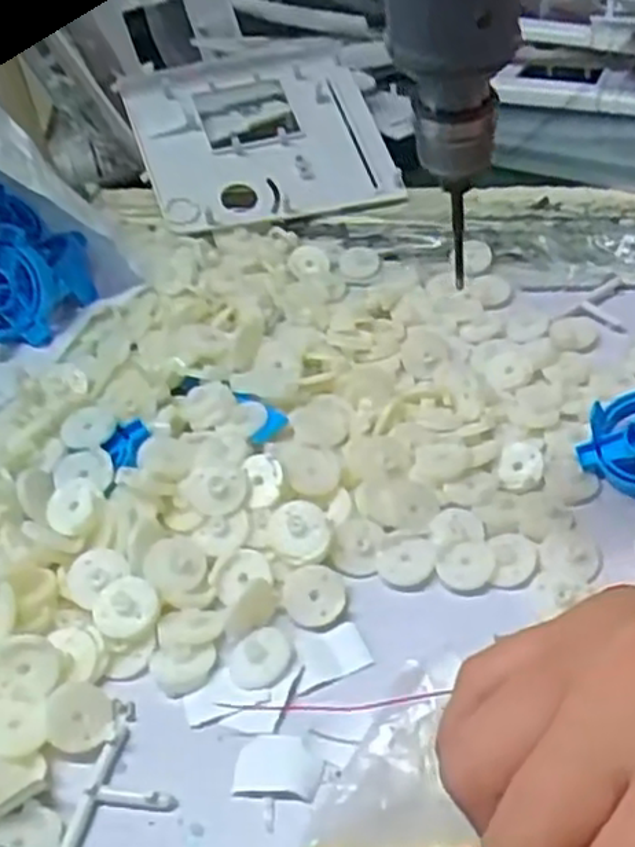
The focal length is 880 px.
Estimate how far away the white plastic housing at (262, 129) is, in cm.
53.9
